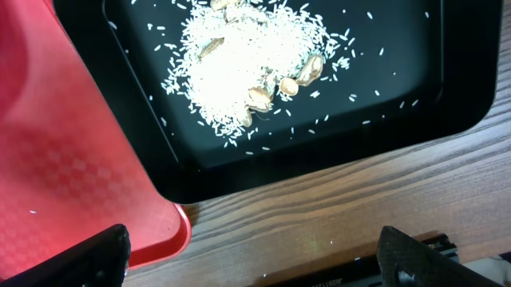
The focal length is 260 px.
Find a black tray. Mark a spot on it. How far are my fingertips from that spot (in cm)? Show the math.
Where the fingertips would meet: at (252, 237), depth ≈ 9.5 cm
Black tray: at (447, 95), depth ≈ 21.5 cm
Forward = object depth - fingertip depth = 21.5 - 9.5 = 12.0 cm
Right of the fingertips ≈ 16.3 cm
Down from the fingertips ≈ -7.5 cm
Total distance = sqrt(forward^2 + right^2 + down^2) = sqrt(12.0^2 + 16.3^2 + (-7.5)^2) = 21.6 cm
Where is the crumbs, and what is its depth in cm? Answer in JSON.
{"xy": [239, 64], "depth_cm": 20.4}
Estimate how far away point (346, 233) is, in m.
0.29
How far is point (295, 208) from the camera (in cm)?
27.7
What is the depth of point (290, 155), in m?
0.24
